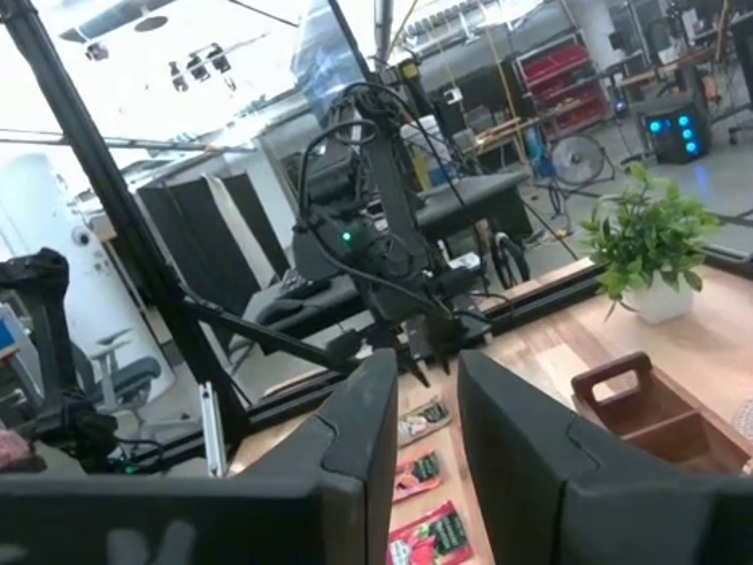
### How far to the left or right of where the gripper is pointing is the wooden tray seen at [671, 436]?
8.2 in to the right

### vertical offset, wrist-cam image, gripper line to the wooden tray
7.6 in down

### How far must you still advance to be level with the wooden tray?
approx. 9.0 in

